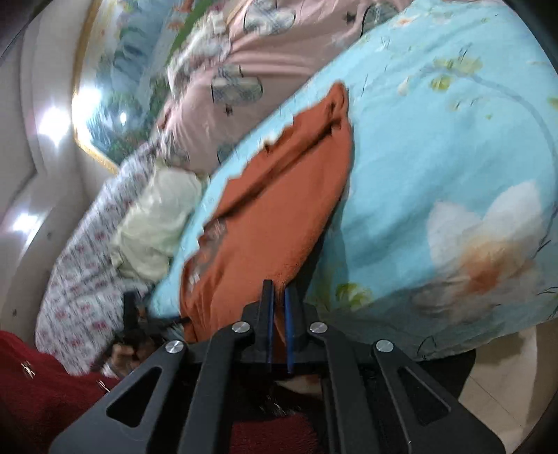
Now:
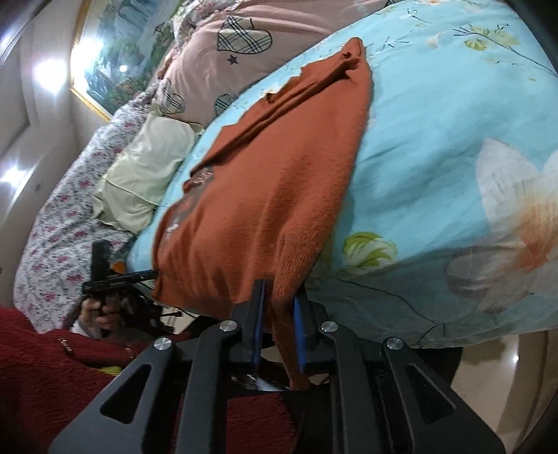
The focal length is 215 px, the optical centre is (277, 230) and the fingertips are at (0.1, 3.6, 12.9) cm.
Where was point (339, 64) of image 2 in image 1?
[326, 119]
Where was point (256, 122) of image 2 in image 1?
[259, 177]
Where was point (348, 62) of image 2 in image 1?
[333, 120]
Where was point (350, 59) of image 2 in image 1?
[334, 115]
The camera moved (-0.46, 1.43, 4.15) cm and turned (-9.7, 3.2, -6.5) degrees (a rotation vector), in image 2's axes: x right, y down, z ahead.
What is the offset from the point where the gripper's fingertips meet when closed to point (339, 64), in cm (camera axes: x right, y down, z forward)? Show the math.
Same point in image 1: (326, 119)
Lens distortion: too large to triangulate
Depth ≈ 17.6 cm
Right of the camera ≈ 6.8 cm
Down from the camera ≈ -18.2 cm
From the fingertips = (right, down, depth) - fingertips = (6.8, -18.2, 17.6) - (0.1, 3.6, 12.9) = (6.7, -21.8, 4.7) cm
Between the fingers? no
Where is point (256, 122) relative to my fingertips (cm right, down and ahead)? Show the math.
Same point in image 1: (259, 177)
Lens distortion: too large to triangulate
Depth ≈ 29.2 cm
Right of the camera ≈ -3.2 cm
Down from the camera ≈ -16.3 cm
From the fingertips = (right, down, depth) - fingertips = (-3.2, -16.3, 29.2) - (0.1, 3.6, 12.9) = (-3.3, -19.9, 16.3) cm
Between the fingers? no
